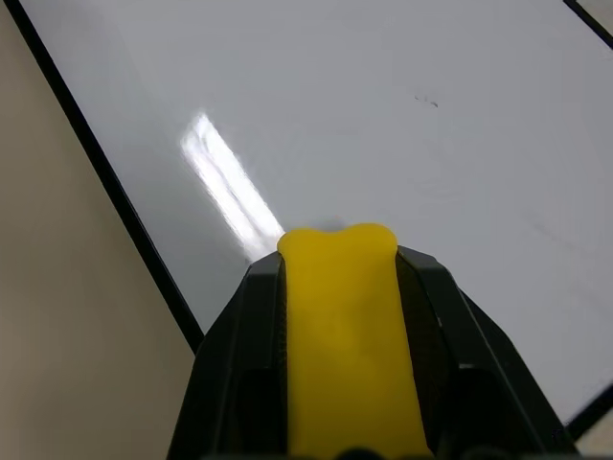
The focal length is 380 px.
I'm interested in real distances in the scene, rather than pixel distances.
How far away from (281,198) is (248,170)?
0.55 inches

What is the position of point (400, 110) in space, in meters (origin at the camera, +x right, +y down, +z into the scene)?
(0.035, -0.042, 0.132)

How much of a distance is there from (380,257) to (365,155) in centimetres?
4.6

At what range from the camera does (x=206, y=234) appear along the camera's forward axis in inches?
4.37

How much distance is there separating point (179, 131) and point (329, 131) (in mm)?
49

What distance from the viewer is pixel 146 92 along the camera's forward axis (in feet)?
0.410

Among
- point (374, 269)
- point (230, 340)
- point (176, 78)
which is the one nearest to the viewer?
point (230, 340)

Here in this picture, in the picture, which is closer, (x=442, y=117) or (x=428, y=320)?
(x=428, y=320)

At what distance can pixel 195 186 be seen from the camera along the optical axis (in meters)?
0.116

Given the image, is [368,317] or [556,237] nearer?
[368,317]

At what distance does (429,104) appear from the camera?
13.4 centimetres

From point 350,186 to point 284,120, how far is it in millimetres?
32

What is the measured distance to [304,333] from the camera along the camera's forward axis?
0.082 m

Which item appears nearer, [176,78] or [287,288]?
[287,288]

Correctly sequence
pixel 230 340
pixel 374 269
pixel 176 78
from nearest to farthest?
pixel 230 340
pixel 374 269
pixel 176 78

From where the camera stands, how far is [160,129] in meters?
0.121

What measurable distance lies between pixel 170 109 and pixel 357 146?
2.48 inches

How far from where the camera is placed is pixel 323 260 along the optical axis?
0.302ft

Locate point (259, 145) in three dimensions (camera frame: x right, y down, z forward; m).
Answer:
(-0.014, -0.028, 0.124)

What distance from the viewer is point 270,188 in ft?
0.392

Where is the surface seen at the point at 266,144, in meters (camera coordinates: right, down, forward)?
(-0.011, -0.028, 0.124)

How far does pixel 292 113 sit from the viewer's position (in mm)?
129

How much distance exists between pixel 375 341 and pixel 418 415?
16 millimetres
